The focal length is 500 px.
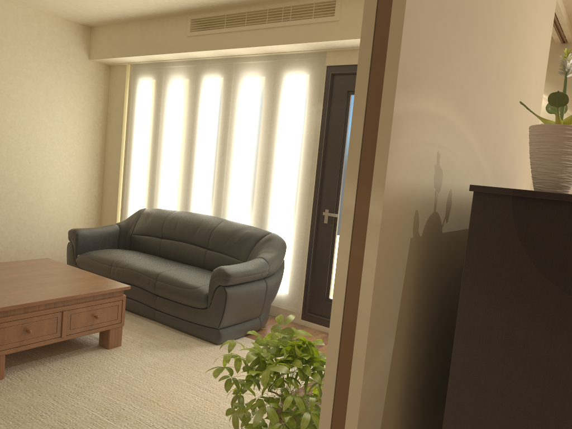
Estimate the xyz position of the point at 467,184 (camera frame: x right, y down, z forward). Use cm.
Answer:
(65, -11, 178)

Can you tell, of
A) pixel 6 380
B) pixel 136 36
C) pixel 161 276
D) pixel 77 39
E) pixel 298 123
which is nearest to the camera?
pixel 6 380

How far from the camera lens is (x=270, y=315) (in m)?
5.00

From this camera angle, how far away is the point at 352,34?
13.4ft

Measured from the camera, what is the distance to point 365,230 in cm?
123

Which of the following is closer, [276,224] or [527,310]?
[527,310]

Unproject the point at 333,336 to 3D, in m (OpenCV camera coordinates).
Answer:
(0.12, 0.32, 1.29)

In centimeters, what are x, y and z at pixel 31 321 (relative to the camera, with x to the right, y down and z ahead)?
(-165, 69, 322)

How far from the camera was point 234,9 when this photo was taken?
4.81 meters

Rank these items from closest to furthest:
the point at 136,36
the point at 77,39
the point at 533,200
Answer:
the point at 533,200
the point at 136,36
the point at 77,39

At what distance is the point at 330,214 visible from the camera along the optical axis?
4.58 m

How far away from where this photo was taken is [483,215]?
1.30 metres

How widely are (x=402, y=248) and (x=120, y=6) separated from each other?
16.0 ft

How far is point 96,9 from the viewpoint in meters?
5.38

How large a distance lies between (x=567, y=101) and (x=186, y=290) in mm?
3485

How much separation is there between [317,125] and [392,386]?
11.4 feet

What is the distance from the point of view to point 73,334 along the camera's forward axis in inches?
137

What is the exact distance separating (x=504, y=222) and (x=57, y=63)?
5.95 m

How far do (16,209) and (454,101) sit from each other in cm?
556

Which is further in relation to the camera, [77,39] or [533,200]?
[77,39]

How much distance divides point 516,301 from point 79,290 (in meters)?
3.11

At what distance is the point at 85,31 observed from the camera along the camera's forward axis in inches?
241

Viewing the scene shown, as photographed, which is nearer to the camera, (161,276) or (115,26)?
(161,276)
